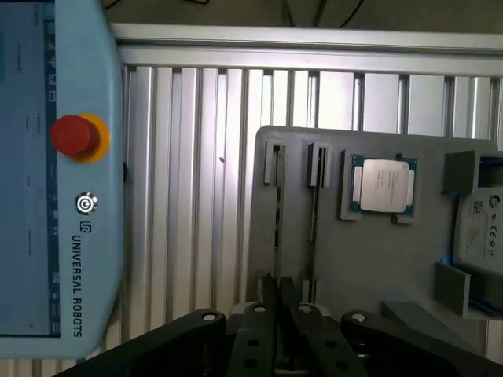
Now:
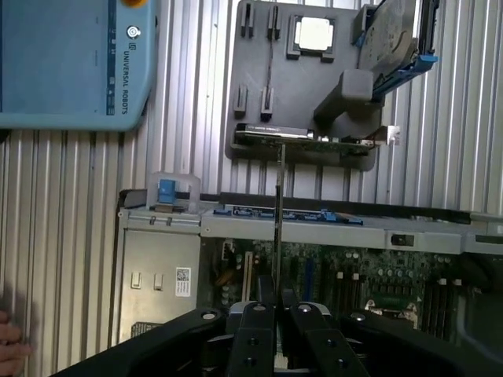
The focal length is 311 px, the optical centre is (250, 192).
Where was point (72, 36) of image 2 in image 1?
out of view
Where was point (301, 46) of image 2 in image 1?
[363, 207]
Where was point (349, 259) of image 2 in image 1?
out of view
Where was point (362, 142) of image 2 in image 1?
out of view
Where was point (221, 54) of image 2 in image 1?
[232, 211]
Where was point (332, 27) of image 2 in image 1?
[412, 172]
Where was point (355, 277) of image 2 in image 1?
out of view
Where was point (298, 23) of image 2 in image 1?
[357, 169]
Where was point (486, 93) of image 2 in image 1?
out of view
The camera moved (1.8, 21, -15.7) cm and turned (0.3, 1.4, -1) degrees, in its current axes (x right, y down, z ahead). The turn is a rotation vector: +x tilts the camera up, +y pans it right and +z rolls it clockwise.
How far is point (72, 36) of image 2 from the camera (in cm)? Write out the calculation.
Same point in image 1: out of view, so can't triangulate
Estimated depth ≈ 39.3 cm
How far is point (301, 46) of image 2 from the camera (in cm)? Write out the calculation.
Same point in image 1: (363, 207)
Lens distortion: small
With the camera's turn undone = (363, 207) rotated by (-0.3, -1.4, 1) degrees = (354, 210)
Shift in y = 210 - 46 = 164 px
Pixels from centre = 210 - 192 = 18 px
Depth = (focal length · move down - pixels from centre · move ahead) / shift = (311 · 21 - 18 · (-15.7)) / 164 = (6531 - (-282.6)) / 164 = 6813.6 / 164 = 41.5 cm
